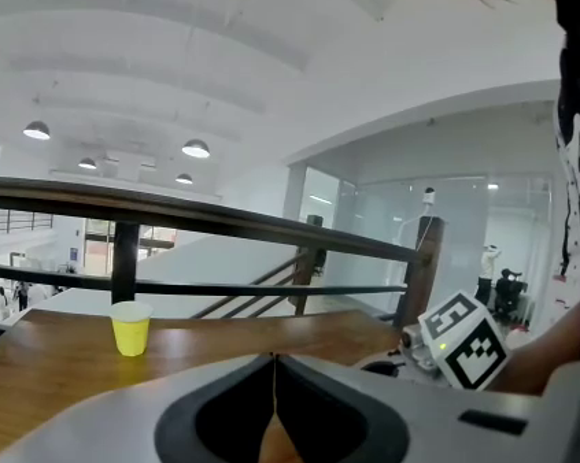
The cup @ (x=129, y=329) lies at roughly 24.7 cm from the camera.
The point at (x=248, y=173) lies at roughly 462.1 cm from the camera.
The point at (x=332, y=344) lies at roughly 45.5 cm from the camera.
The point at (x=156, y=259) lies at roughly 168.1 cm from the camera.
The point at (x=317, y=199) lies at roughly 417.1 cm from the camera.
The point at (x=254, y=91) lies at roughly 345.9 cm from the camera.
